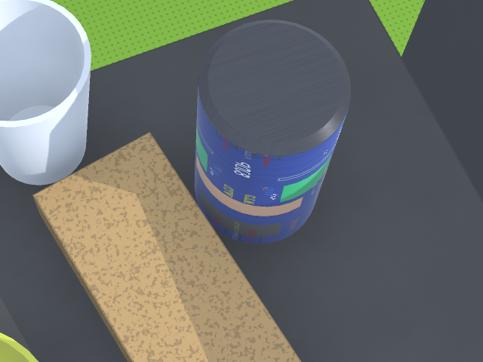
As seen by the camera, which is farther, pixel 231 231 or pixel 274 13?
pixel 274 13

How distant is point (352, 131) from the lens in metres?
0.541

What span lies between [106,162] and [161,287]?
0.237 feet

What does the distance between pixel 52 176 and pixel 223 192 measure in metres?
0.105

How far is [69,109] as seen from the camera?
0.441 m

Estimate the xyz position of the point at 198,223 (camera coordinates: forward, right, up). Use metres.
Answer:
(0.483, -0.021, -0.021)

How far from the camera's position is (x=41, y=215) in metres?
0.505

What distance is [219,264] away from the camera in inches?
18.71

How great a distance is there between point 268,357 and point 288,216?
6.9cm

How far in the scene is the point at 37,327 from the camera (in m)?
0.487

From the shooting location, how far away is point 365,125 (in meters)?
0.543

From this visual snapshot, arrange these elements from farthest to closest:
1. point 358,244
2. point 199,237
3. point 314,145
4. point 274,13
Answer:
point 274,13 > point 358,244 > point 199,237 > point 314,145

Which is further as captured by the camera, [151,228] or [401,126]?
[401,126]

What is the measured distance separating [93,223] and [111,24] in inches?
40.16

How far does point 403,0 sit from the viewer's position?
1.507 metres

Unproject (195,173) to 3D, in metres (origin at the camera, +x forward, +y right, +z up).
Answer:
(0.491, -0.023, 0.004)

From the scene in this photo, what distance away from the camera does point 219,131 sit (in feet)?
1.328
